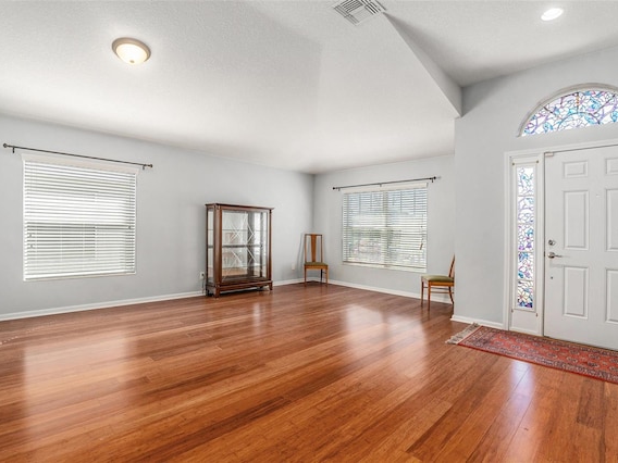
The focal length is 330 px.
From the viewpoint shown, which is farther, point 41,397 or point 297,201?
point 297,201

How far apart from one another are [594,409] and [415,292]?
3.85 metres

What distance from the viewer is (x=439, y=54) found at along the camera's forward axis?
331cm

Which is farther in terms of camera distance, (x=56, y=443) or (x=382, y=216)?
(x=382, y=216)

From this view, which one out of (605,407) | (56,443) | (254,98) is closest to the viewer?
(56,443)

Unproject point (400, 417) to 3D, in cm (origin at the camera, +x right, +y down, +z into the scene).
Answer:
(56, 113, 201)

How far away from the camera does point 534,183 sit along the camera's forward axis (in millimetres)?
3621

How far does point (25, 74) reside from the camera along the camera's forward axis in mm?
3066

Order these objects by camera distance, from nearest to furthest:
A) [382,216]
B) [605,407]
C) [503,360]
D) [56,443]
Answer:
[56,443], [605,407], [503,360], [382,216]

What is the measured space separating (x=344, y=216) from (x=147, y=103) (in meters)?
4.54

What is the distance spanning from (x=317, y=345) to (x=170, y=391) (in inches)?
56.1

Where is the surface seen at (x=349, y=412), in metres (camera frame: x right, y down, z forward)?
(0.25, 1.13, 2.07)

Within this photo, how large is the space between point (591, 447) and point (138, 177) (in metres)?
5.68

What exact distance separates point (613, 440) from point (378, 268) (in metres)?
4.79

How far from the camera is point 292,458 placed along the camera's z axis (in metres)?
1.65

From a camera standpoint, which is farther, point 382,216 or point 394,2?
point 382,216

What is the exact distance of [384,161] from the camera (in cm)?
639

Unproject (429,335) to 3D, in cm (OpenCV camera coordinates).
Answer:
(131, 113, 363)

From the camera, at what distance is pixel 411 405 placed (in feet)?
7.07

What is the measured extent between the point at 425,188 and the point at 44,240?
19.2ft

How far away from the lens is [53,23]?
96.3 inches

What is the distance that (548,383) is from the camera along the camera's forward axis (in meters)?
2.51

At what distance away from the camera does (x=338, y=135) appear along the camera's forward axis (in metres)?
4.91
